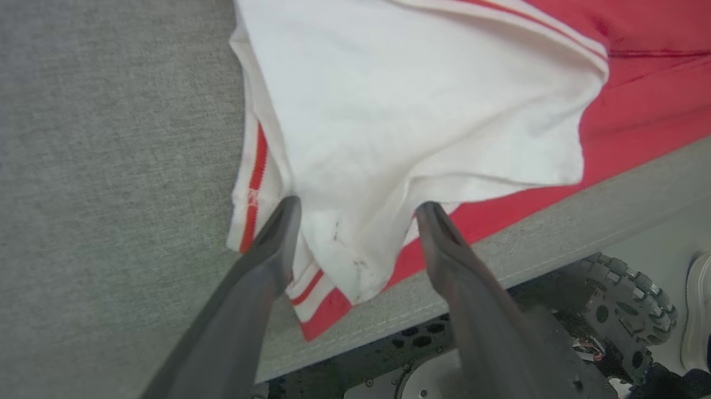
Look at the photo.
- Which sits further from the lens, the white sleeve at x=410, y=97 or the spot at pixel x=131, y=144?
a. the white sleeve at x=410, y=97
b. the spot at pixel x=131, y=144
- a. the white sleeve at x=410, y=97
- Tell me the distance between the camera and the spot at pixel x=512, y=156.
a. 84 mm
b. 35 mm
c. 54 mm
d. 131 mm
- d. 131 mm
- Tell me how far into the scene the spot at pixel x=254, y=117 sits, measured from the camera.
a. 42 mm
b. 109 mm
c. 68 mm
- b. 109 mm
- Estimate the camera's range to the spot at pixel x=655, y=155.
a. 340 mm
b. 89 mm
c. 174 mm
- c. 174 mm
